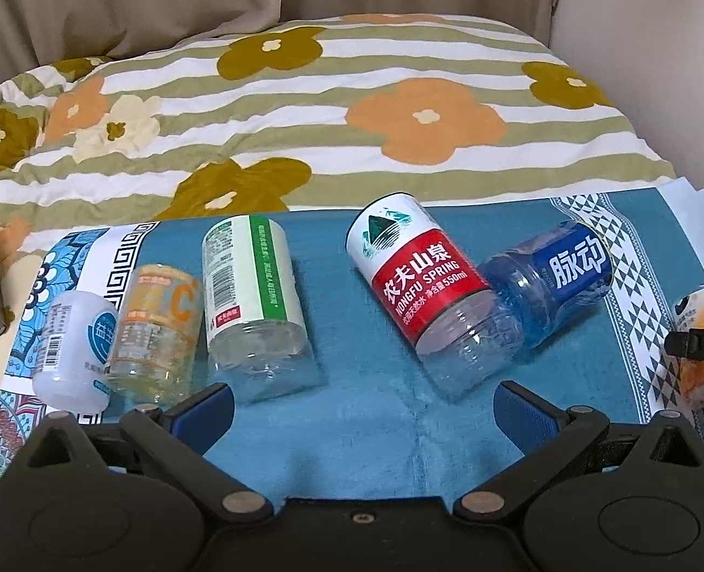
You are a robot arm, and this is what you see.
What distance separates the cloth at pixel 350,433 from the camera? About 24.1 cm
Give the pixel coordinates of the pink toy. Pink toy not visible
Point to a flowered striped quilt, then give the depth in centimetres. 318,97, 76.5 cm
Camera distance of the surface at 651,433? About 7.3 cm
